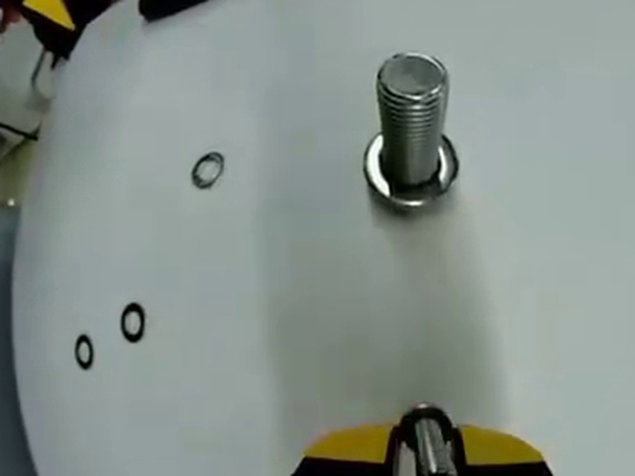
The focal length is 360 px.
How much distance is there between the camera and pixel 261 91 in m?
0.18

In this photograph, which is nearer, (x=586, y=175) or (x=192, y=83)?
(x=586, y=175)

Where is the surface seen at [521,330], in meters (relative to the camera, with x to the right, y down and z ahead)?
(0.076, 0.035, 0.117)

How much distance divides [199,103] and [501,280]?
7.05 inches

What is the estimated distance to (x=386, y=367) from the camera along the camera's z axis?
4.95 inches

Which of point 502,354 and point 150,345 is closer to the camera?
point 502,354

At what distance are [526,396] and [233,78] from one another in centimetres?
21.3

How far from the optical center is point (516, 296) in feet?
0.40

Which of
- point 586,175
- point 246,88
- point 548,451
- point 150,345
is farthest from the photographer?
point 246,88

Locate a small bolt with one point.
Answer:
(432,458)

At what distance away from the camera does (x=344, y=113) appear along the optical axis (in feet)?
0.53

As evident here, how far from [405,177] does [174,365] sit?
127mm

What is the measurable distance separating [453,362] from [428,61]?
0.10 m

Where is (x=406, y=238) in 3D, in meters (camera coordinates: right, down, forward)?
(0.035, 0.000, 0.138)

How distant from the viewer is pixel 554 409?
0.10m

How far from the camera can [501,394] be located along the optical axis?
112 millimetres

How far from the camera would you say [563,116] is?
137mm

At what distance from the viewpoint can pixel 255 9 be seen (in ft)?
0.67
